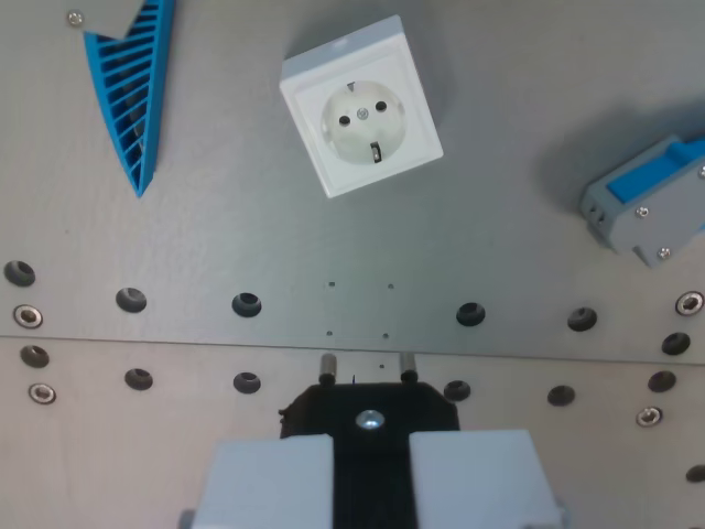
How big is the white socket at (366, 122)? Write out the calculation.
True size ≈ 7.0 cm
Edges: (335, 41), (388, 176)
Size in the image = sqrt((388 - 335)^2 + (176 - 41)^2) = 145 px
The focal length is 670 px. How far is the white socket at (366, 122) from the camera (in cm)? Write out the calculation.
Depth = focal length * true size / size in the image = 670 * 7.0 / 145 = 32.3 cm
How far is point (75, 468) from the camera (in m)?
0.475
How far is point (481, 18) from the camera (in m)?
0.337
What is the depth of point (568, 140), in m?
0.368
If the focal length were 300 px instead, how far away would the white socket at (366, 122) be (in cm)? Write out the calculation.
Depth = focal length * true size / size in the image = 300 * 7.0 / 145 = 14.5 cm
